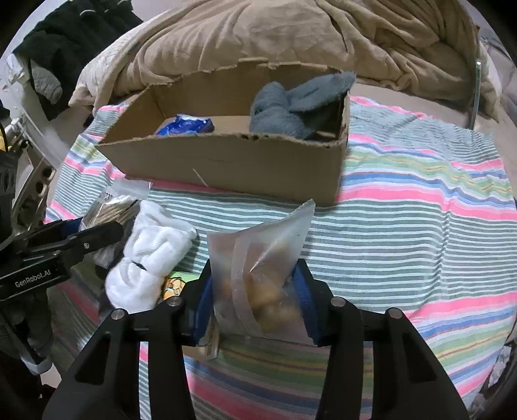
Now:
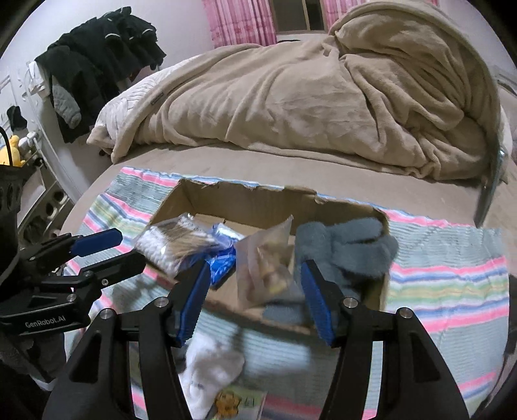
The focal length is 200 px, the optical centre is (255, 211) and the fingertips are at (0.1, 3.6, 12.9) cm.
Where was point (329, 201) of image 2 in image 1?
[281, 65]
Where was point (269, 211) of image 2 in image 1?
[229, 96]
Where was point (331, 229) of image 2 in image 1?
[288, 92]
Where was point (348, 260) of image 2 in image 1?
[304, 102]
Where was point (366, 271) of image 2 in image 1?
[323, 97]
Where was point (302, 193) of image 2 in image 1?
[256, 63]
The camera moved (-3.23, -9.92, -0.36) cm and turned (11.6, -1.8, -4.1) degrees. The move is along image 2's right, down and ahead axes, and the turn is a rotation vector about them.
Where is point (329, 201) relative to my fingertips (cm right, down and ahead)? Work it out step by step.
Match in image 1: (281, 65)
Lens distortion: too large to triangulate
Depth by eye: about 18.7 cm
Right of the camera: about 7.2 cm
Down from the camera: about -1.0 cm
From the fingertips = (right, down, depth) - fingertips = (7.2, -1.0, 18.7) - (0.1, 3.6, 12.9) = (7.1, -4.6, 5.8) cm
Would the fingertips close on that exact spot? no
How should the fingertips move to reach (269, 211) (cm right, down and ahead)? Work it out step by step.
Match in image 1: (229, 96)
Lens distortion: too large to triangulate
Depth by eye: about 23.1 cm
Right of the camera = (x - centre x) * depth / focal length = (269 - 255) * 23.1 / 200 = 1.6 cm
Down from the camera = (y - centre y) * depth / focal length = (211 - 211) * 23.1 / 200 = 0.0 cm
From the fingertips = (right, down, depth) - fingertips = (1.6, 0.0, 23.1) - (0.1, 3.6, 12.9) = (1.5, -3.6, 10.2) cm
Would the fingertips close on that exact spot? no
